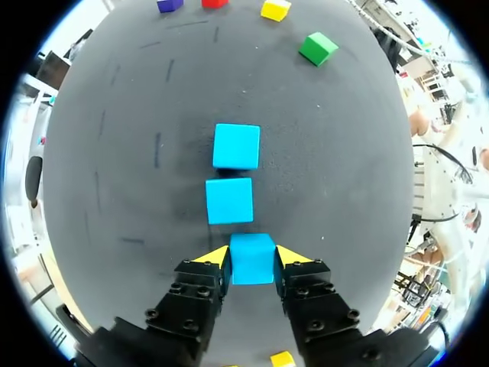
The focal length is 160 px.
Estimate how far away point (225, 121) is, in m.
0.13
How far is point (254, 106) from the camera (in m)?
0.13
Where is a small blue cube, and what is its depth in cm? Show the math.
Pixel: (237, 141)
Opposite edges: (214, 145), (258, 148)
Apparent size = sqrt((258 - 214)^2 + (148 - 145)^2) = 44 px
Actual size ≈ 3.0 cm
Depth = focal length * actual size / apparent size = 160 * 3.0 / 44 = 10.9 cm
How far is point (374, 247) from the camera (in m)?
0.16
